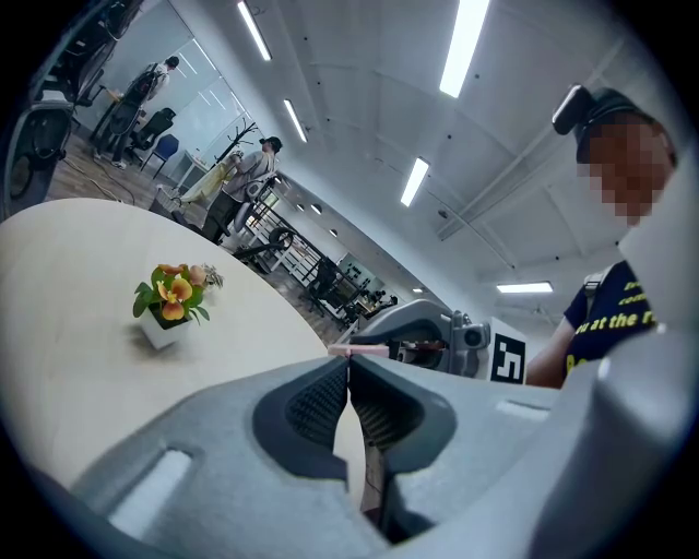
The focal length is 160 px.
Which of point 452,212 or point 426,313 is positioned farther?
point 452,212

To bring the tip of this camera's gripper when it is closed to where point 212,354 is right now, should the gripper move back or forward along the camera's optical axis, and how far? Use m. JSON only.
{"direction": "forward", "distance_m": 0.151}

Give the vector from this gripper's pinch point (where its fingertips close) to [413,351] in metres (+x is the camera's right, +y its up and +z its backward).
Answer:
(0.072, -0.040, -0.073)

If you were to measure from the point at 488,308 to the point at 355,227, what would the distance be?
4404mm

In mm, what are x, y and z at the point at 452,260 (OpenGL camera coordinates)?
(2771, 384, -3938)

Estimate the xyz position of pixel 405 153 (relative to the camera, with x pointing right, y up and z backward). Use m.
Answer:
(1.164, 2.451, -2.787)

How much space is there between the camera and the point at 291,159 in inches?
177.48

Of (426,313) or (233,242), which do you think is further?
(233,242)

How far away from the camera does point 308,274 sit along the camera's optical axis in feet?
13.65

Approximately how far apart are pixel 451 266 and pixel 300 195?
494.0cm

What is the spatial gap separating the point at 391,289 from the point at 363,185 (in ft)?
10.30

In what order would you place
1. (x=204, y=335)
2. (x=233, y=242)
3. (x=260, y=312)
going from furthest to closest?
(x=233, y=242), (x=260, y=312), (x=204, y=335)

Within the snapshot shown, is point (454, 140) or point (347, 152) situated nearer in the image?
point (454, 140)

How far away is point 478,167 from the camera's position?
74.06 inches

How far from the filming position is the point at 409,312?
159 millimetres

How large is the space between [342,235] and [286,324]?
4503 millimetres

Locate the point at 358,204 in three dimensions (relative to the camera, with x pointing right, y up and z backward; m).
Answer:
(0.299, 1.935, -4.335)

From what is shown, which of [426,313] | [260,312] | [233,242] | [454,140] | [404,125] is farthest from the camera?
[233,242]

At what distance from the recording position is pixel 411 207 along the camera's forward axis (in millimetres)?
4096

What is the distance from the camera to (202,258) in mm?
482

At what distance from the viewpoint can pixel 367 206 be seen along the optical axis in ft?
14.14

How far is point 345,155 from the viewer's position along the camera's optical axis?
13.865 feet

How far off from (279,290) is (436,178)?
3678 mm

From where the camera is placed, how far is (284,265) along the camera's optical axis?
4198 mm

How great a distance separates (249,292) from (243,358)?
0.33m

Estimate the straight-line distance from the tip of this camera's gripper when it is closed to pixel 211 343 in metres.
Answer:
0.36

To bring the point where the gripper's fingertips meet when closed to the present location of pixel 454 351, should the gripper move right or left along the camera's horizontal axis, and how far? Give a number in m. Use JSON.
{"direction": "right", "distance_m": 0.106}
